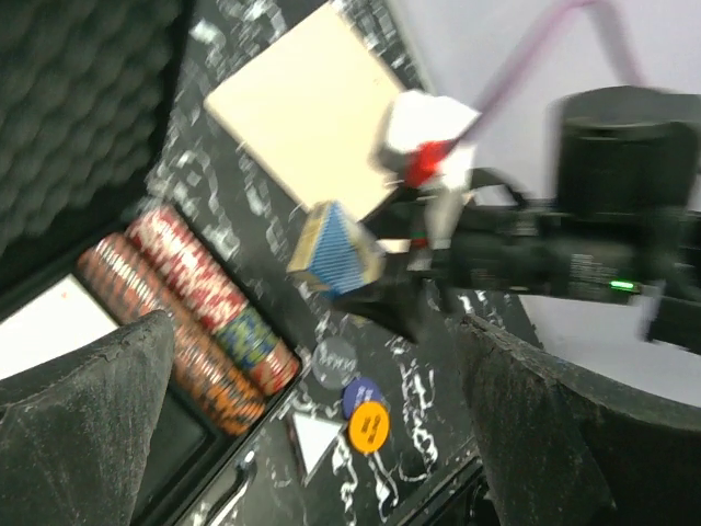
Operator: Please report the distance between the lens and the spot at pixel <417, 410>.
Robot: 52.5 cm, roughly.
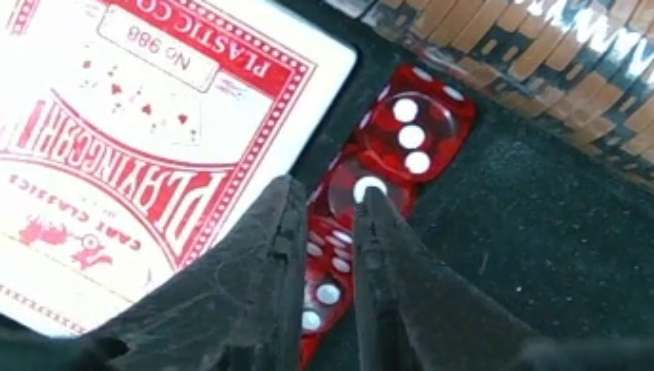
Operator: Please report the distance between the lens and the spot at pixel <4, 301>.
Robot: 17.9 cm, roughly.
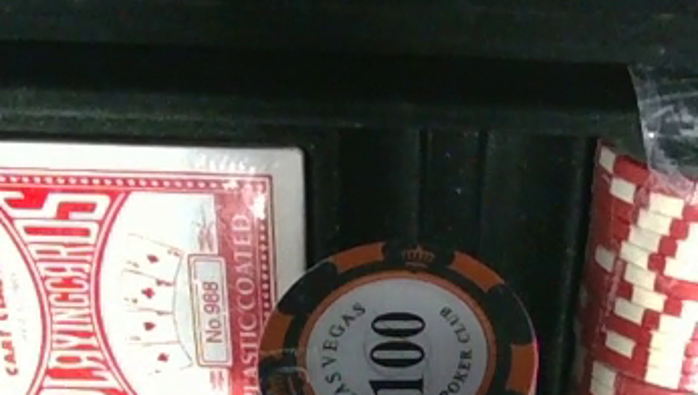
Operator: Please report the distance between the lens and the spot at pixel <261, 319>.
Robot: 16.9 cm, roughly.
